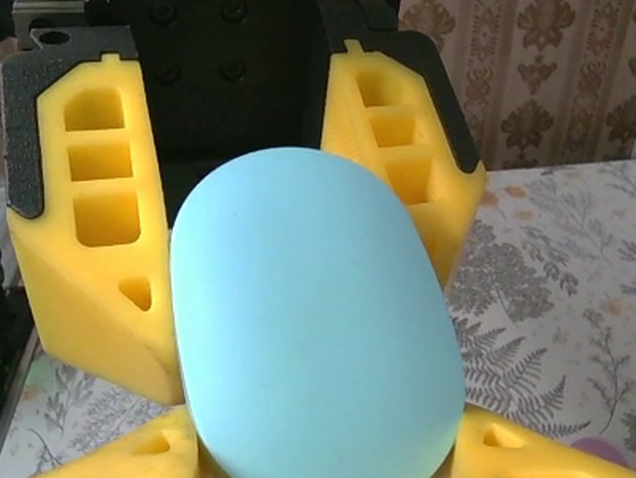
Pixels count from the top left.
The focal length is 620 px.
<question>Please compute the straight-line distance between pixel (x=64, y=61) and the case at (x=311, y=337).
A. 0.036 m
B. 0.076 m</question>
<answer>B</answer>
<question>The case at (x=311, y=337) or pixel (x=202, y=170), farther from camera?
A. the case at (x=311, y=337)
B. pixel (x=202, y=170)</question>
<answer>B</answer>
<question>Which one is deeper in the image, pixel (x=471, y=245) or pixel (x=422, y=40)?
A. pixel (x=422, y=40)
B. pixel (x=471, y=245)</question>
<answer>B</answer>
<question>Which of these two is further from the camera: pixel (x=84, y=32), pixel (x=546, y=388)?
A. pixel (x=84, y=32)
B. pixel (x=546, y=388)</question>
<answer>B</answer>
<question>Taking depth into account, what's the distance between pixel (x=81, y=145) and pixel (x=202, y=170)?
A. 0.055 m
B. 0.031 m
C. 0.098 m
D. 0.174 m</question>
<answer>A</answer>
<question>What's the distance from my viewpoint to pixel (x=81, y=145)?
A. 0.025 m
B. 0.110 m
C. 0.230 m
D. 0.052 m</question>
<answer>B</answer>
